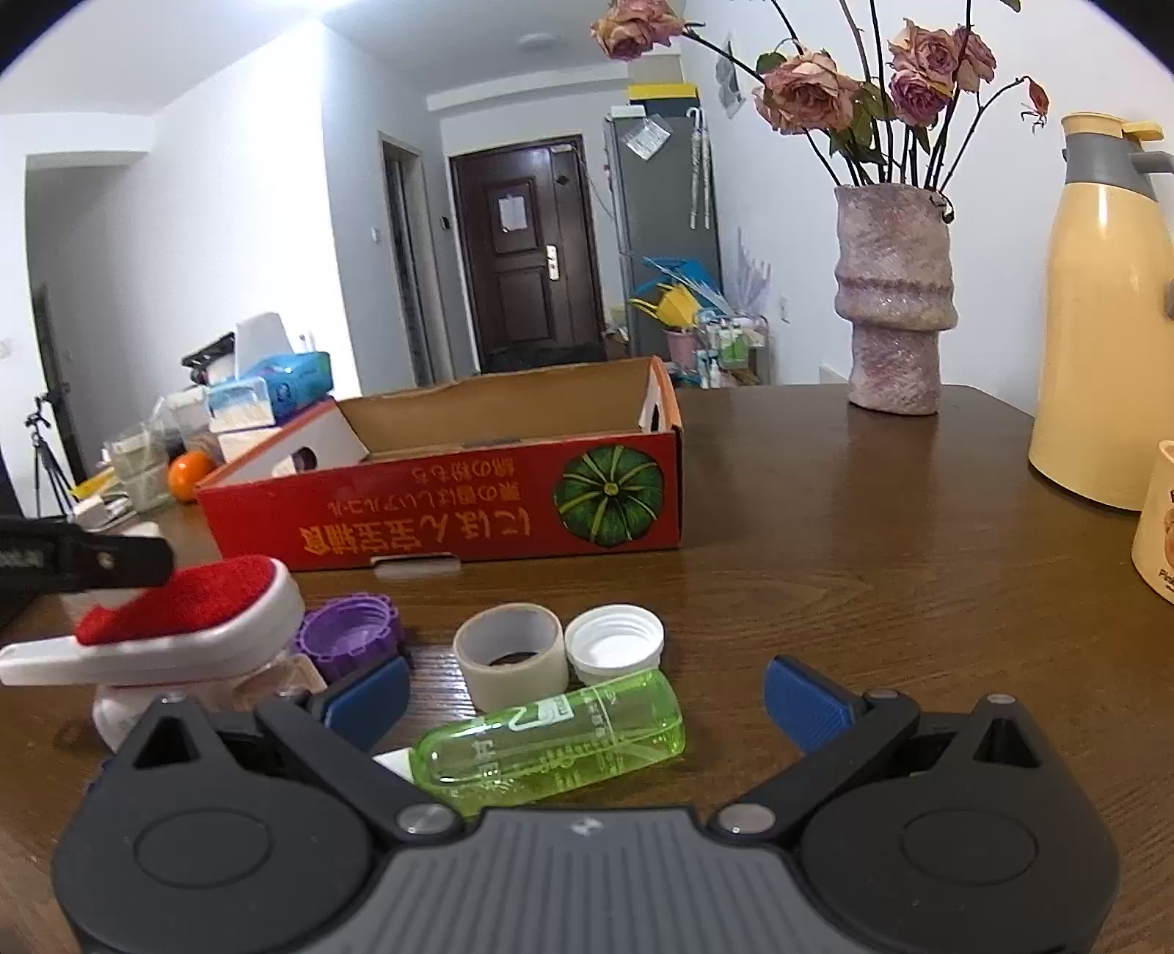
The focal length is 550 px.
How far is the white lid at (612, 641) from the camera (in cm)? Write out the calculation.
Real span ≈ 4.0 cm
Edges: (568, 653), (663, 628)
Apparent span = √((663 - 568)² + (653 - 628)²) = 98 px
Depth = focal length · real span / apparent span = 550 · 4.0 / 98 = 22.4 cm
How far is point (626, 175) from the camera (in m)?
2.533
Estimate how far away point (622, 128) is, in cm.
239.1
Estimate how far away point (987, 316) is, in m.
0.598
